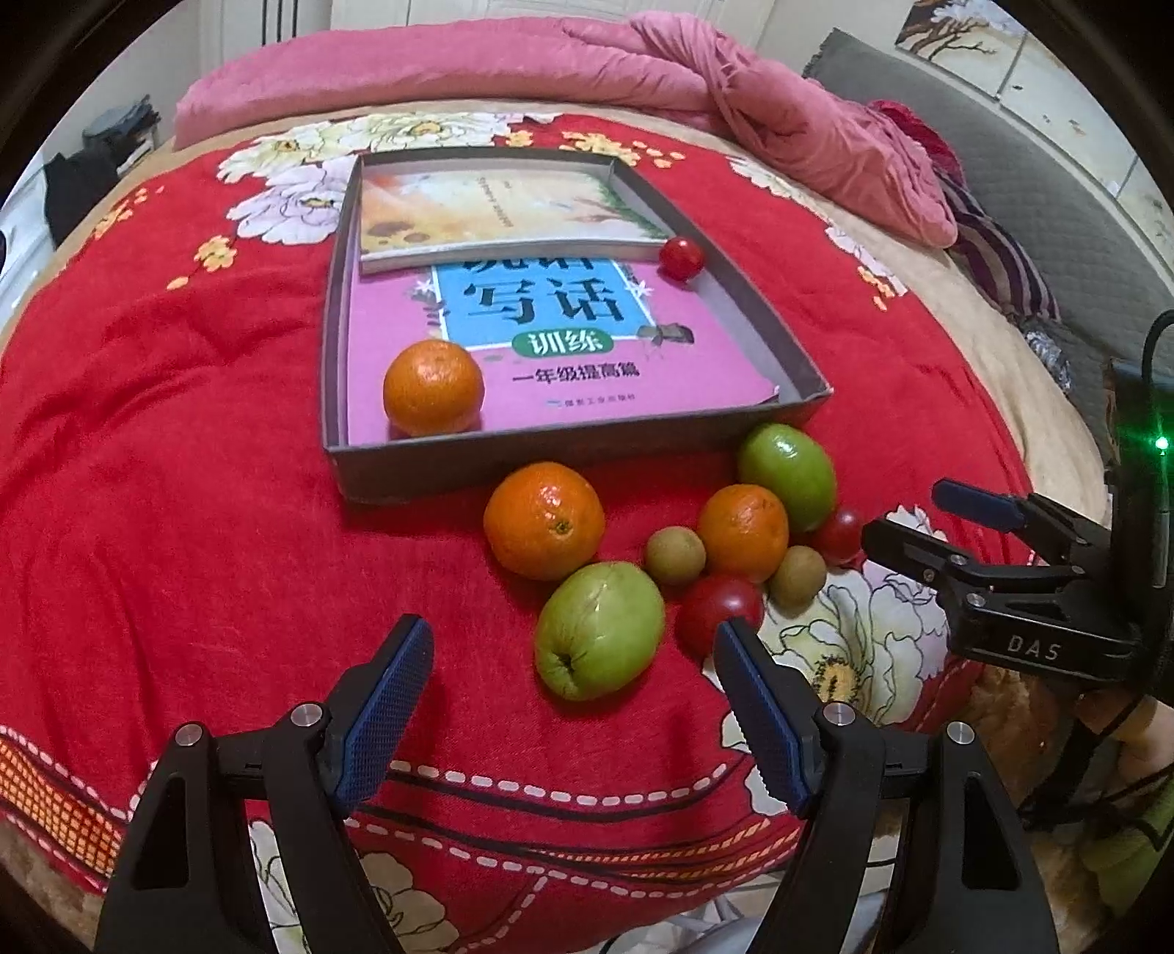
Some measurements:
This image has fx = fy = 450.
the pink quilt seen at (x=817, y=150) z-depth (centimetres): 46
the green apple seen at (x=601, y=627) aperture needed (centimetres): 5
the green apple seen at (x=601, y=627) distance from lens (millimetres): 130
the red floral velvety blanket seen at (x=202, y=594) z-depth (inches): 5
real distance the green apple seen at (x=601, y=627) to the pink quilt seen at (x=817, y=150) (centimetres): 76
